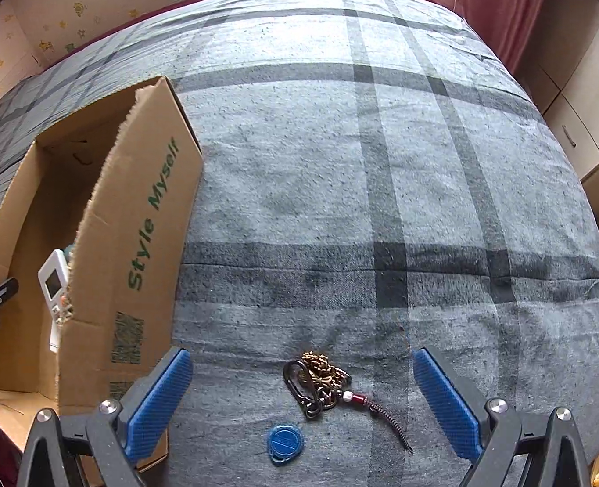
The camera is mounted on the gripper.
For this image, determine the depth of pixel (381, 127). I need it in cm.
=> 27.8
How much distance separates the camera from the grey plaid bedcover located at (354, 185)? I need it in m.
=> 0.244
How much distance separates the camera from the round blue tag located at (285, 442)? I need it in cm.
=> 15.6
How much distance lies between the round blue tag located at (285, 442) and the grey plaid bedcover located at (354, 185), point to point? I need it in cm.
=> 22.4
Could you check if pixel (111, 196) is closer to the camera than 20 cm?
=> yes
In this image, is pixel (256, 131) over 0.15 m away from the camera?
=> yes
